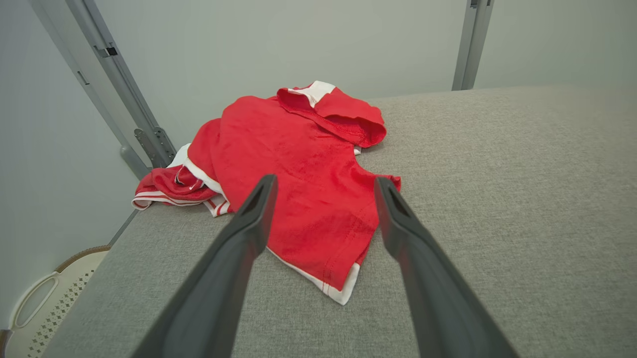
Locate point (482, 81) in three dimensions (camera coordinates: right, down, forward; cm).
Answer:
(47.9, -26.1, 68.2)

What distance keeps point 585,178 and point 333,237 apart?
24.3 centimetres

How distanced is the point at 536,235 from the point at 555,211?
3.5cm

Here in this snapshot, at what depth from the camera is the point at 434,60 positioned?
0.636 m

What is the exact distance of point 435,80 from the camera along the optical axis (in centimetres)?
67.2

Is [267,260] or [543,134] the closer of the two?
[267,260]

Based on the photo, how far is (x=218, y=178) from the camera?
0.726ft

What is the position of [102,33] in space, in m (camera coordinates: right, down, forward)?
(-0.462, -0.302, 0.497)

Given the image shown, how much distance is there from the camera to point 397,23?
22.32 inches

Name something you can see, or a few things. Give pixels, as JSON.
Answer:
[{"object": "pale perforated plastic basket", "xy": [64, 308]}]

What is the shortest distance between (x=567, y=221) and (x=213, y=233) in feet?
0.999

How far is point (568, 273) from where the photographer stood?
15.8 centimetres

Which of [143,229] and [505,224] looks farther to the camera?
[143,229]

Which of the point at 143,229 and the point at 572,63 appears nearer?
the point at 143,229

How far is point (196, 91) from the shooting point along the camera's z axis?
1.997ft

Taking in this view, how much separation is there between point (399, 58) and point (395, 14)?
105mm

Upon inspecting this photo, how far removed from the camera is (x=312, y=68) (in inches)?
23.98

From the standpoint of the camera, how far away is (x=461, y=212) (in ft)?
0.680
